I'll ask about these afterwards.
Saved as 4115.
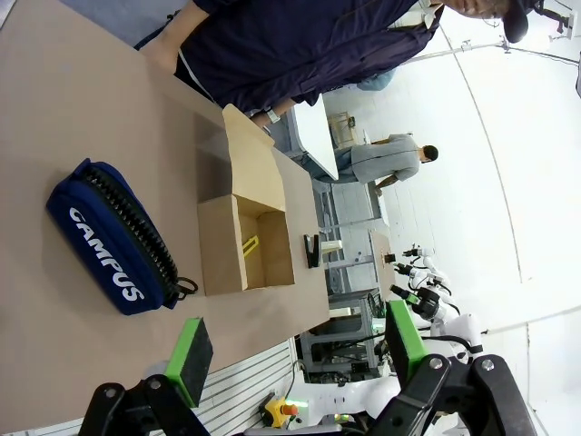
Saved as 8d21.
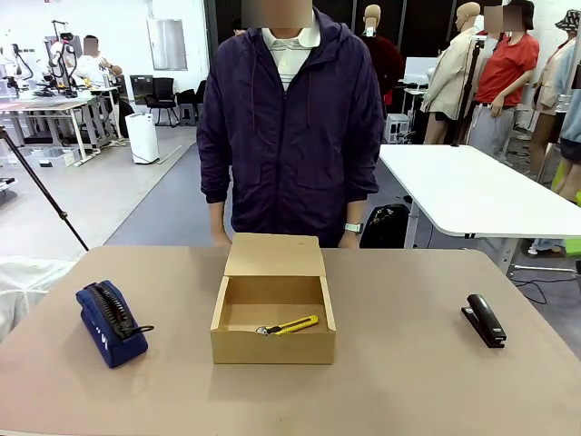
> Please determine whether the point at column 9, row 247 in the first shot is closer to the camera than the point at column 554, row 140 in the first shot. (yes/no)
Yes.
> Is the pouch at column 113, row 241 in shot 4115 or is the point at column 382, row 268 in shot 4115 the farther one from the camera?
The point at column 382, row 268 in shot 4115.
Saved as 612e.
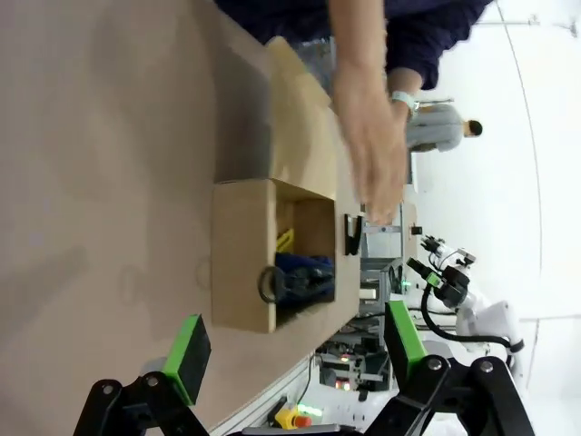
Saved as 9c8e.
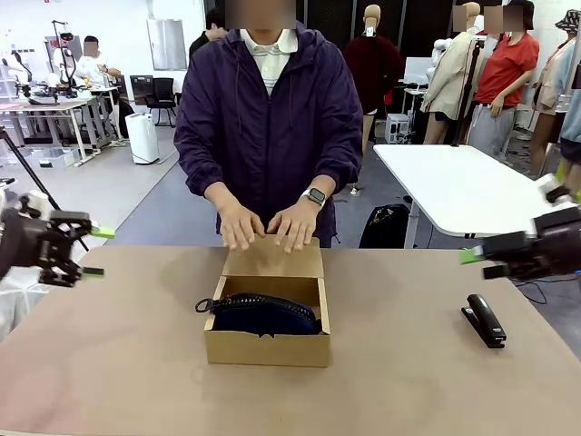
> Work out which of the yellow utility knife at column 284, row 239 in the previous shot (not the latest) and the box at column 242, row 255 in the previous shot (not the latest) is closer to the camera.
The box.
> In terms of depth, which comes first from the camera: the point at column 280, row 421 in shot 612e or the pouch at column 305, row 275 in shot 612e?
The pouch at column 305, row 275 in shot 612e.
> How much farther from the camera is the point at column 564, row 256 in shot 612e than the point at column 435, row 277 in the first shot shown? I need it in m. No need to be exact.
1.99 m.
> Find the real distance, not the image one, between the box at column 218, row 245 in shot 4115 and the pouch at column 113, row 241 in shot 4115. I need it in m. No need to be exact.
0.27 m.
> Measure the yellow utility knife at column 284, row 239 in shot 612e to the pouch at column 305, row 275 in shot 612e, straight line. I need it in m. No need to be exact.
0.19 m.
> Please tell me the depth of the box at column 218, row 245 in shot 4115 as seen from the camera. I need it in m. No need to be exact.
0.60 m.
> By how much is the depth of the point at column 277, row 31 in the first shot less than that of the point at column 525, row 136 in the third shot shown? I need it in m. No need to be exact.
2.61 m.
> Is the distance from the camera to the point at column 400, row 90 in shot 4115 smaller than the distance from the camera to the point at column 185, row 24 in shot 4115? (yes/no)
No.
